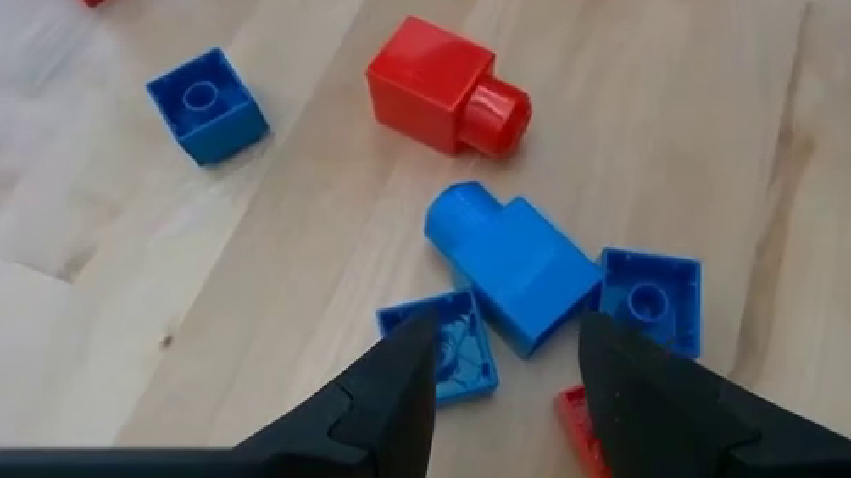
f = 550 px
Give me the width of the small blue block located at x=214, y=117, please.
[1] 1.6cm [2] 3.2cm [3] 13.0cm [4] 6.4cm
=> 2
Does the red block located at x=443, y=100 surpass 7cm in width?
[1] Yes [2] No
=> 2
What is the longest dimension of the red block located at x=443, y=100?
[1] 3.1cm [2] 6.0cm
=> 2
How distant is the small blue block located at x=214, y=117 from the red block located at x=443, y=100?
[1] 4.8cm [2] 8.9cm
=> 2
